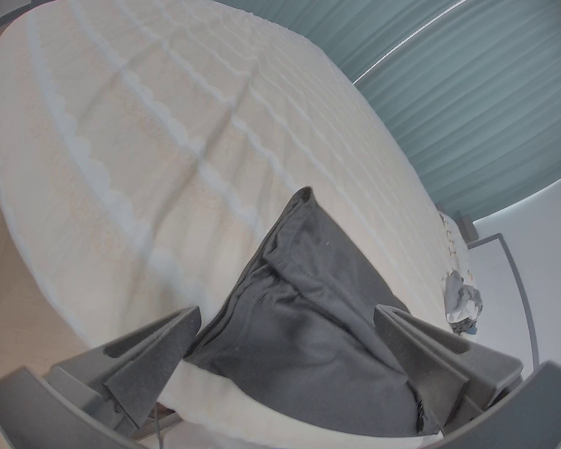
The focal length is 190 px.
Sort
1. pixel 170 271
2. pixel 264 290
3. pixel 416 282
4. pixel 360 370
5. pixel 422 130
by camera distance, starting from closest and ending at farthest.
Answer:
pixel 170 271 → pixel 264 290 → pixel 360 370 → pixel 416 282 → pixel 422 130

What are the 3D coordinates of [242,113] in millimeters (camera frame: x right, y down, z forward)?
(-46, -131, 202)

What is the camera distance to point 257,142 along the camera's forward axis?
0.657 feet

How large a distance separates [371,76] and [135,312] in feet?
5.89

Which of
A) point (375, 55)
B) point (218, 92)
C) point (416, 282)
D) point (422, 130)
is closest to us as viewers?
point (218, 92)

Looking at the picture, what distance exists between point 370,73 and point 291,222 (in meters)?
1.66

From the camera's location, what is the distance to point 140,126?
121mm

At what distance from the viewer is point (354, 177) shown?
0.33 m

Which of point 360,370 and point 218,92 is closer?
point 360,370

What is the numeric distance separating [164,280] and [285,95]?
325 millimetres

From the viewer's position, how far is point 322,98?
404mm

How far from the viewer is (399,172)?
648 millimetres

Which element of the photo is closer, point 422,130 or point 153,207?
point 153,207

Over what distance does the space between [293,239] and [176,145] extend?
0.429 ft

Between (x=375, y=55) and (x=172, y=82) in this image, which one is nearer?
(x=172, y=82)

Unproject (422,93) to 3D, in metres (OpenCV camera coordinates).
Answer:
(1.101, -1.011, 1.041)

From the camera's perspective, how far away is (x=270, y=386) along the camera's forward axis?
113 mm

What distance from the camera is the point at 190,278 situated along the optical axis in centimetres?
11.5

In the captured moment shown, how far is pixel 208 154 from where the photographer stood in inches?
6.12

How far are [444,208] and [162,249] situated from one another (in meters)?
2.16

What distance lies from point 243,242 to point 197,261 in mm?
41

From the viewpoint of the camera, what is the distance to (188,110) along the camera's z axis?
0.15 meters

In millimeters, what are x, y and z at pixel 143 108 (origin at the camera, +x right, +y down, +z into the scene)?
(-120, -100, 126)
